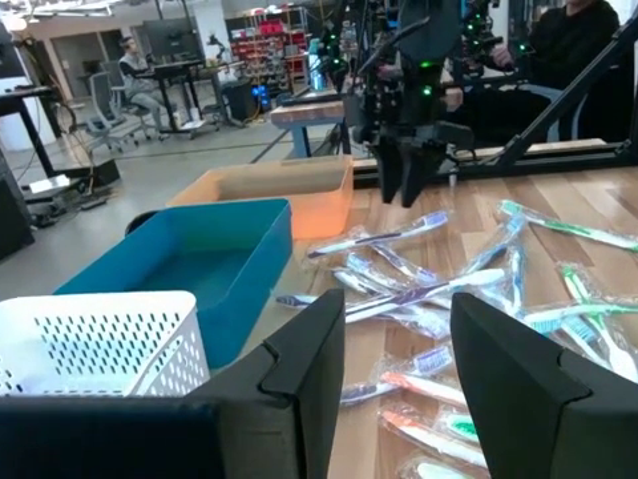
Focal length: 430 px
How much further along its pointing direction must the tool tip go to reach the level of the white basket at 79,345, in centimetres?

22.0 cm in the pointing direction.

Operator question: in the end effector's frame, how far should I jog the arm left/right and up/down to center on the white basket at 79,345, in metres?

Shift 0.255 m left and 0.154 m down.

